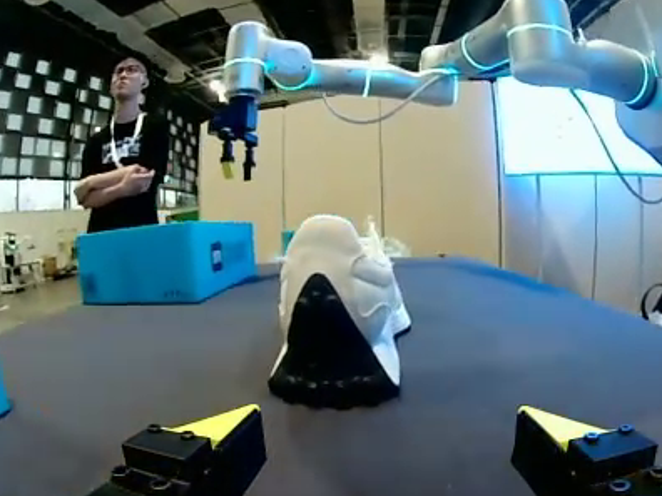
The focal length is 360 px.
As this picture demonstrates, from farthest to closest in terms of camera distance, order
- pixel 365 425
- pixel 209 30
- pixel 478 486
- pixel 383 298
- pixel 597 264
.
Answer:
pixel 209 30 > pixel 597 264 > pixel 383 298 > pixel 365 425 > pixel 478 486

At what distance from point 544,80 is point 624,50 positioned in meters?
0.201

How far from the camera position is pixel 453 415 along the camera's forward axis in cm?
18.8

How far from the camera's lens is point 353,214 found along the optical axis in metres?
2.518

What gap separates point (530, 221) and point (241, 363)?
2298 mm

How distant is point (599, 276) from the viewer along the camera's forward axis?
2053 mm

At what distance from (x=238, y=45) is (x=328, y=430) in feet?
2.571

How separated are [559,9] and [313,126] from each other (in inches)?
89.46

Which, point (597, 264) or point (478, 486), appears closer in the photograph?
point (478, 486)

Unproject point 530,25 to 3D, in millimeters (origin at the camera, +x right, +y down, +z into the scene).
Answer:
(311, -389, 439)

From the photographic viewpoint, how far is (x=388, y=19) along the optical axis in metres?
4.528

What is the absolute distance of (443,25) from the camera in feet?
14.367

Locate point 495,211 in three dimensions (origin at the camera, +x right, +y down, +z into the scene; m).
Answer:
(1.085, -0.262, 2.168)

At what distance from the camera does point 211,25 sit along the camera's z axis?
4.599 metres

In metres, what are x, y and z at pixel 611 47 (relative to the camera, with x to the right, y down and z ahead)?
(0.485, -0.394, 0.418)

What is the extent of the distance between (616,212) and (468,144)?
1242 millimetres

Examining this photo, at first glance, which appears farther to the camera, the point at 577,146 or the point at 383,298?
the point at 577,146

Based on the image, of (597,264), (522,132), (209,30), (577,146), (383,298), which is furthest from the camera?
(209,30)

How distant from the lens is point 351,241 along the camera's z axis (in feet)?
0.747

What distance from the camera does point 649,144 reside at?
0.463 meters

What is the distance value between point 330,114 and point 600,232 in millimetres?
2199

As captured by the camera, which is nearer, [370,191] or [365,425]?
[365,425]

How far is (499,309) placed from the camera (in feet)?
1.405
